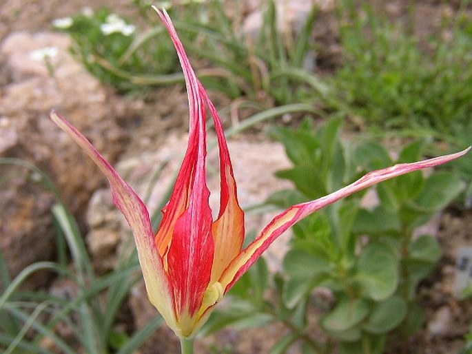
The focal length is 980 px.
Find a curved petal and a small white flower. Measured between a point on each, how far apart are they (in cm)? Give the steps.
Curved petal: at (196, 209), depth ≈ 28.3 cm
Small white flower: at (116, 26), depth ≈ 72.8 cm
Offset in the image plane ≈ 14.4 cm
Depth offset = 72.8 − 28.3 = 44.5 cm
Total distance = √(offset in the image plane² + depth offset²) = √(14.4² + 44.5²) = 46.8 cm
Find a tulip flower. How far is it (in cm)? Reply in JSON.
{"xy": [191, 226], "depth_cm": 28.3}
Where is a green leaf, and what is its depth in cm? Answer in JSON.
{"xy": [234, 321], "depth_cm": 43.7}
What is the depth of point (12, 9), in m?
0.95
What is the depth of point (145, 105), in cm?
71.3
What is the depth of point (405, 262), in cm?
44.2
